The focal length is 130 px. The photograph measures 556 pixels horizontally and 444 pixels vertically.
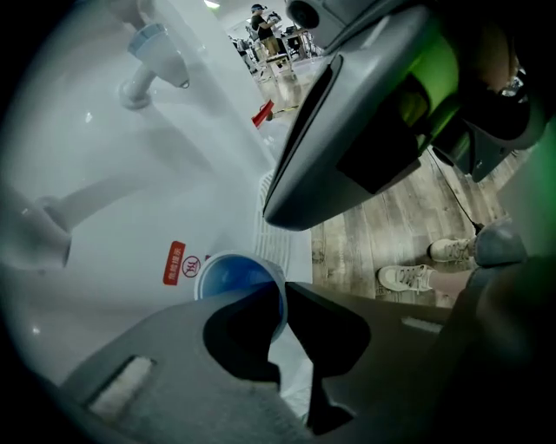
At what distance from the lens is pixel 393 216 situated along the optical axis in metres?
0.499

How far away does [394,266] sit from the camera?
404 mm

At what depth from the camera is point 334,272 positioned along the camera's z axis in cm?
51.9

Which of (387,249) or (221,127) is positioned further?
(387,249)

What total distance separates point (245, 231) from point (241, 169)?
8.7cm

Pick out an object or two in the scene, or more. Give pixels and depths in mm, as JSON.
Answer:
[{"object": "blue cup", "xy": [228, 278], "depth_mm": 113}]

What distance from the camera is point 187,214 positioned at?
9.8 centimetres

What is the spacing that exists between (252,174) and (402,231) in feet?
2.163

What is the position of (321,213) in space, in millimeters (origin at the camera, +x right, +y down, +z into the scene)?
(17, -2, 55)

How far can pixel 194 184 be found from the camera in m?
0.105

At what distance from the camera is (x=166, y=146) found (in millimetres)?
78

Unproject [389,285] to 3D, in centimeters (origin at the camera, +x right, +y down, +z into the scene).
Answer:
(42.3, 25.9, 38.8)

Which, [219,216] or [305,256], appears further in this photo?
[305,256]

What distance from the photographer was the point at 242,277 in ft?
0.395

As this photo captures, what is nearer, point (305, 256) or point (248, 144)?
point (248, 144)

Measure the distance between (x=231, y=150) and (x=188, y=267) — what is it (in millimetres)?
148

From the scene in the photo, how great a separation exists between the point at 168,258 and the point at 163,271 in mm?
10

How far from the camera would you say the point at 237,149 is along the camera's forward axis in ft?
0.542
